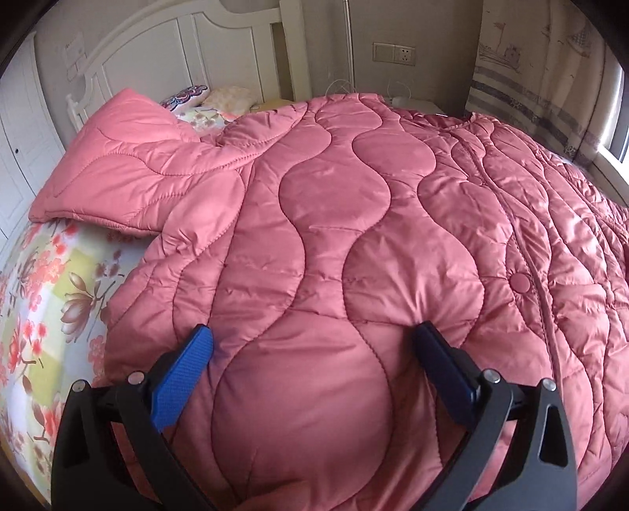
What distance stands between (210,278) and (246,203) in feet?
0.194

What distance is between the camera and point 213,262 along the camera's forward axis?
0.126 m

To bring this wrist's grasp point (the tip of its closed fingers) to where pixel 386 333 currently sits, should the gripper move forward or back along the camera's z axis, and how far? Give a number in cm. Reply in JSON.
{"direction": "back", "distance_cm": 3.3}

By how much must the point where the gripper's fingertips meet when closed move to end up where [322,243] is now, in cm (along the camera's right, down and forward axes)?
(0.5, -4.3, 0.0)

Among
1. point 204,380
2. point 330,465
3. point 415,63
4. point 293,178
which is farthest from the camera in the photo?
point 415,63

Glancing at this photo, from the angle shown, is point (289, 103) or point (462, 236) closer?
point (462, 236)

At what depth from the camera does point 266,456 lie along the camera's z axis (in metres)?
0.066

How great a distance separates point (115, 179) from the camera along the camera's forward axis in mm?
130

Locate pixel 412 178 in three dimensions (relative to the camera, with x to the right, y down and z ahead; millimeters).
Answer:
(76, -61, 168)

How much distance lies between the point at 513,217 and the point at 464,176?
57 millimetres

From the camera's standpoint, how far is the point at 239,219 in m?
0.145

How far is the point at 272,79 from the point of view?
2.537 feet

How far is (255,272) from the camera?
120 millimetres

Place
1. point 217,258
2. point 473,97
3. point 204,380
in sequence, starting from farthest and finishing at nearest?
point 473,97 → point 217,258 → point 204,380

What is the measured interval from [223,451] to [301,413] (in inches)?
1.45

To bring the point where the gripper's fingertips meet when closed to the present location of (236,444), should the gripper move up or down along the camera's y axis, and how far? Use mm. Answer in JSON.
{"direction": "down", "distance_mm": 37}

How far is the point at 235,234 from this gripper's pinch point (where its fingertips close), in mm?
67

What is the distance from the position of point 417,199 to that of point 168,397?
0.175 metres

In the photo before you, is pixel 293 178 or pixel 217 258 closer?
pixel 217 258

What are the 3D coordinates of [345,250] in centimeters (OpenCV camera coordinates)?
(1.7, -0.4, 12.7)

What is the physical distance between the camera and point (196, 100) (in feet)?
2.133

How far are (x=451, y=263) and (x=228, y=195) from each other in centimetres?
14.2

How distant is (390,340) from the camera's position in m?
0.096

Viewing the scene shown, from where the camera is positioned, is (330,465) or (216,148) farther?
(216,148)

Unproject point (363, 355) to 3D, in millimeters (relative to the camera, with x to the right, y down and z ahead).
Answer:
(20, 40, 92)

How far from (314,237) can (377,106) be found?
0.808 feet

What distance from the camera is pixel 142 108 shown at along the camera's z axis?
0.533ft
